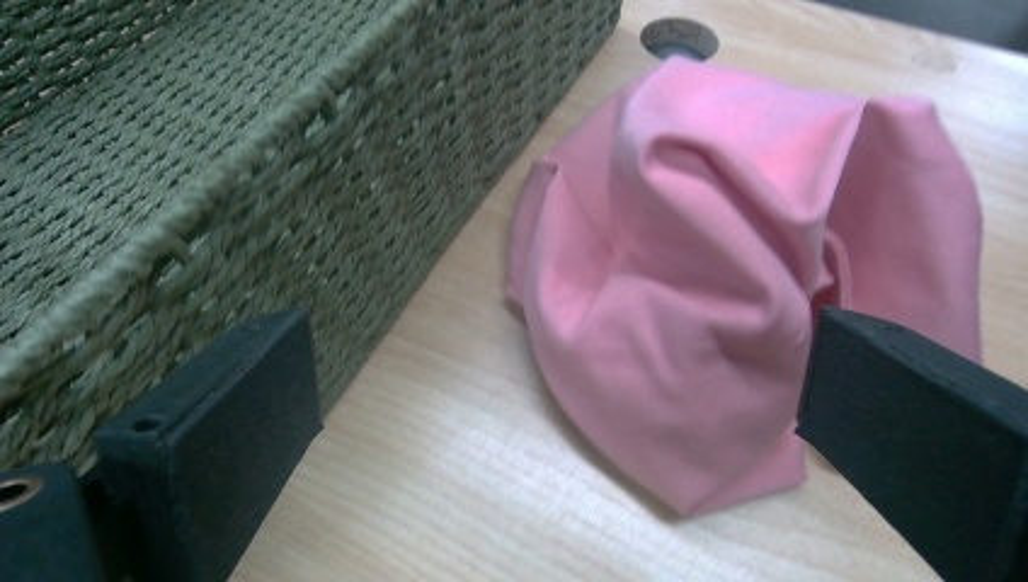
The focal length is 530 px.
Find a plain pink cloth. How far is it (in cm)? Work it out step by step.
Position in the image: (743, 200)
Edge pixels: (555, 396), (939, 125)
Apparent size = √((939 - 555)² + (396 - 125)²) = 470 px
Physical size ≈ 14.1 cm
Depth = focal length × physical size / apparent size = 530 × 14.1 / 470 = 15.9 cm
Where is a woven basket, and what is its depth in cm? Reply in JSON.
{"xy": [258, 149], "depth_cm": 12.2}
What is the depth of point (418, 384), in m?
0.217
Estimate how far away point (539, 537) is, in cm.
18.7
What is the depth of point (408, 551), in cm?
18.5
